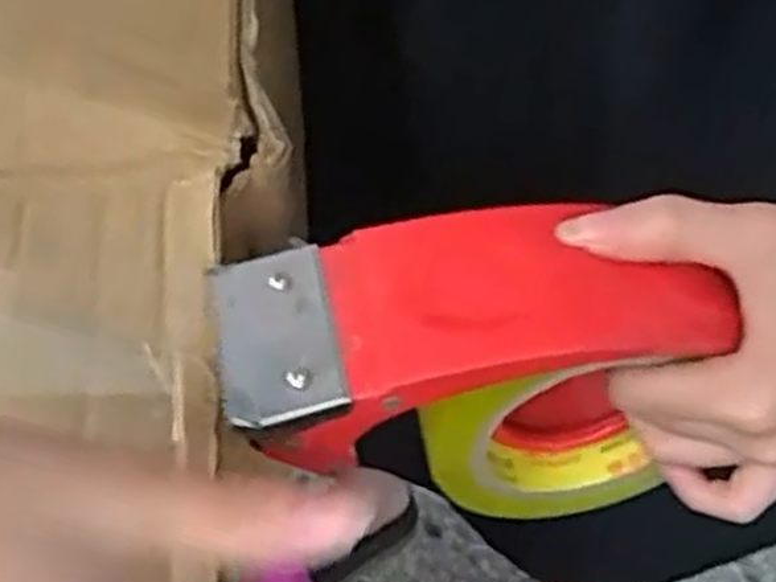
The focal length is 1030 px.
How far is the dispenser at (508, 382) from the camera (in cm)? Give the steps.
Opposite edges: (221, 392), (739, 342)
Real span: about 17.2 cm
Apparent span = sqrt((739 - 221)^2 + (392 - 342)^2) = 520 px
Distance = focal length * real span / apparent span = 1030 * 17.2 / 520 = 34.1 cm
